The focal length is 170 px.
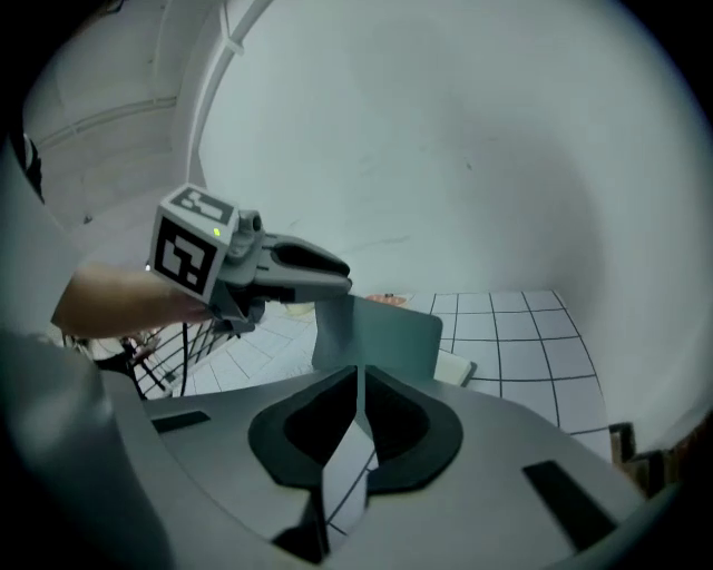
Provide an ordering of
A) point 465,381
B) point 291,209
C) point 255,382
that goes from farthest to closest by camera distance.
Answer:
point 291,209 > point 255,382 > point 465,381

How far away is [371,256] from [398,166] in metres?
0.23

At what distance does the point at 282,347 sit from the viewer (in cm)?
37.6

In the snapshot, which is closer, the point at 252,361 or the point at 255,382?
the point at 255,382

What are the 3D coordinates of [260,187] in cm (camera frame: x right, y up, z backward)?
(-42.2, 41.7, -61.2)

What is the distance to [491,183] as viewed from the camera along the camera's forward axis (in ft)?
0.76

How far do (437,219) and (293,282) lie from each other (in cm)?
31.7

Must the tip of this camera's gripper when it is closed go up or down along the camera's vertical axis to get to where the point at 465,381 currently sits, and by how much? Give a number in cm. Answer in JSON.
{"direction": "down", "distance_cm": 7.2}

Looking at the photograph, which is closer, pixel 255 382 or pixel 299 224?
pixel 255 382

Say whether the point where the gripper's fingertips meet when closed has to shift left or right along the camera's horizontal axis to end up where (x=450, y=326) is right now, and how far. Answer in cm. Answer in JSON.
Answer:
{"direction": "right", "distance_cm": 17.1}

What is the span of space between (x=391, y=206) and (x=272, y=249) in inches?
11.55

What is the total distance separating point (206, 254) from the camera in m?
0.10

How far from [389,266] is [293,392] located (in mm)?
402

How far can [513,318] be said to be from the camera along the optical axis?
0.22m

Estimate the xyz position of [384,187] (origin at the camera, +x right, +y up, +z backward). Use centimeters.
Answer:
(6.3, 22.1, -35.3)

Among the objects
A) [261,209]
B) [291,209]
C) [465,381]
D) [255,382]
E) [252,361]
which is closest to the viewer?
[465,381]

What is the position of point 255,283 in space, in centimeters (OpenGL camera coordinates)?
(-8.4, 0.0, -12.7)

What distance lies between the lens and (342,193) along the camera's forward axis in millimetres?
420

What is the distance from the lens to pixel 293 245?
0.20 m

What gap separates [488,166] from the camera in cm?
22.1

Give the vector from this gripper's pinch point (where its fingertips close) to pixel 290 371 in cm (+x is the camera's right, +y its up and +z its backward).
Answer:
(-12.5, -11.9, -18.8)

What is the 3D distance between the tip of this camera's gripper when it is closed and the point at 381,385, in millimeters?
31

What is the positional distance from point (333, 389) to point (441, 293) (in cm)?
36.4

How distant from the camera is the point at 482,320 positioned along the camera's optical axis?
0.827ft

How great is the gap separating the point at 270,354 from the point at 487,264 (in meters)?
0.53

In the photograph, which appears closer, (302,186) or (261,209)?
(302,186)

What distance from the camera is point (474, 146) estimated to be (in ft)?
0.71
